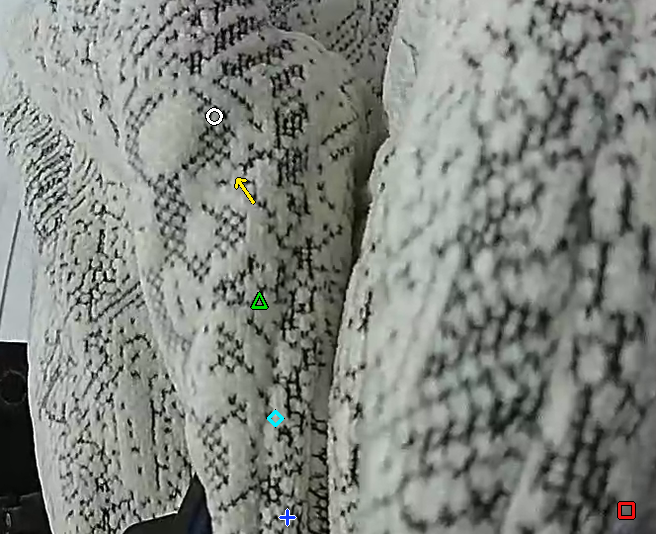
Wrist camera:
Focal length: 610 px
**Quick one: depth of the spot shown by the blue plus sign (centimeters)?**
8.3 centimeters

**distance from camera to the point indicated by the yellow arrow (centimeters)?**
9.4 centimeters

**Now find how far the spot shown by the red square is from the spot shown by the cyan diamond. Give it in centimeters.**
5.2 centimeters

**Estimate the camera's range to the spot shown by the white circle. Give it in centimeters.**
9.8 centimeters

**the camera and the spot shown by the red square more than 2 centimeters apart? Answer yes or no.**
yes

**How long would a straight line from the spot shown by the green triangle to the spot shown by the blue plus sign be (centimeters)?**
3.3 centimeters

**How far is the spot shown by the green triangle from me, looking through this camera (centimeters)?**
9.0 centimeters

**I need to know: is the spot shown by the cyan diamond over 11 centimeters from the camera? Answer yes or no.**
no

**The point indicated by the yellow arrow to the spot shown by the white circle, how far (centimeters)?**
1.3 centimeters

